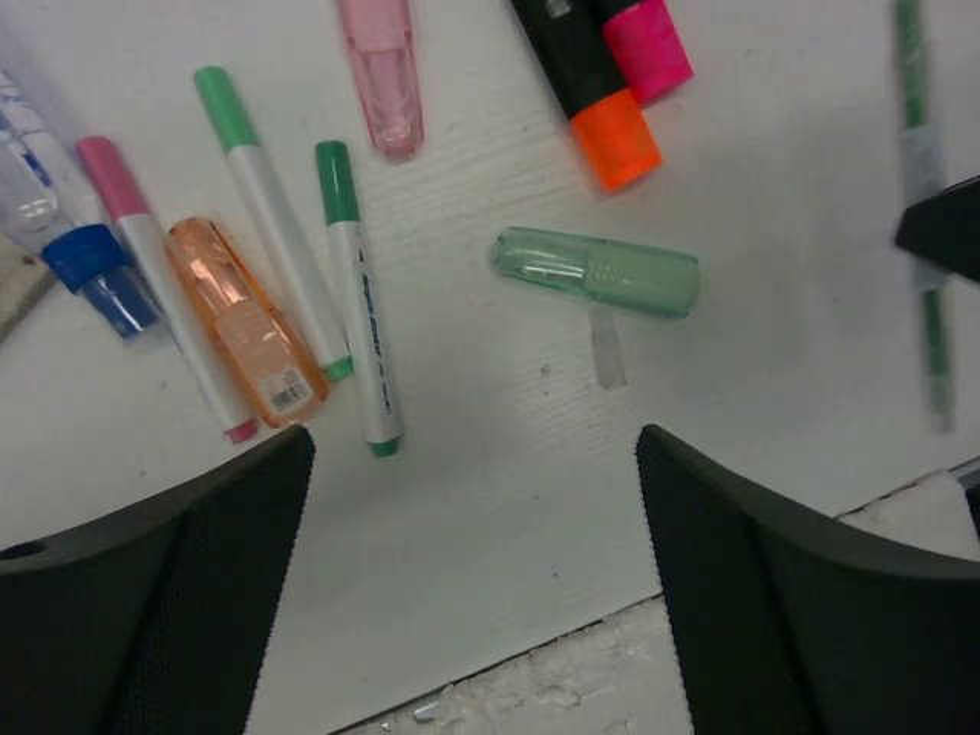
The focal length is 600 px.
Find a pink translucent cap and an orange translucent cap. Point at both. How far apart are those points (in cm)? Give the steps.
Pink translucent cap: pixel (380, 69), depth ~ 21.8 cm
Orange translucent cap: pixel (247, 322), depth ~ 22.0 cm
Gap across the image ~ 10.5 cm
Depth gap = 22.0 - 21.8 = 0.2 cm
Distance = sqrt(gap across the image**2 + depth gap**2) = sqrt(10.5**2 + 0.2**2) = 10.5 cm
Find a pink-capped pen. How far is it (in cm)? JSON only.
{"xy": [155, 276], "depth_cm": 21.6}
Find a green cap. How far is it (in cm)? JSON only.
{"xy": [597, 274], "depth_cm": 23.8}
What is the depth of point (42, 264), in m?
0.210
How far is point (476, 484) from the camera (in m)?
0.251
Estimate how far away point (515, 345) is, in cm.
24.8
